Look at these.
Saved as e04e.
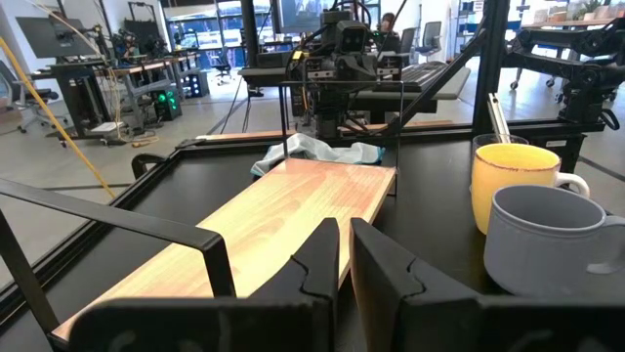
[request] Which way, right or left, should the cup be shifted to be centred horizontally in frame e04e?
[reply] left
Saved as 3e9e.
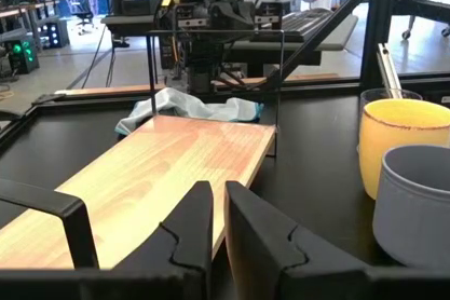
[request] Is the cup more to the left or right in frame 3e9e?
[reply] right
